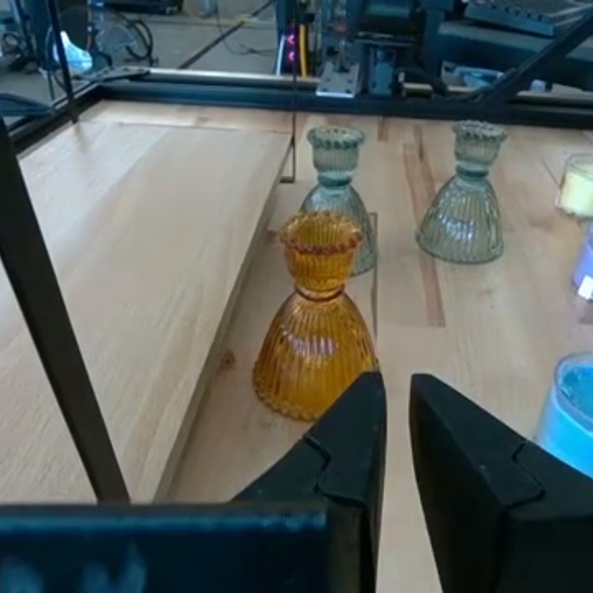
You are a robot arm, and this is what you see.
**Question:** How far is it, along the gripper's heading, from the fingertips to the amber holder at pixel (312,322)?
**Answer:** It's 5.5 inches.

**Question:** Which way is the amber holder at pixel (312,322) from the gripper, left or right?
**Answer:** I'm going with left.

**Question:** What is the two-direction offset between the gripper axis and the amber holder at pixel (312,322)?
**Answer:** Shift 1.1 inches to the left and 1.6 inches down.

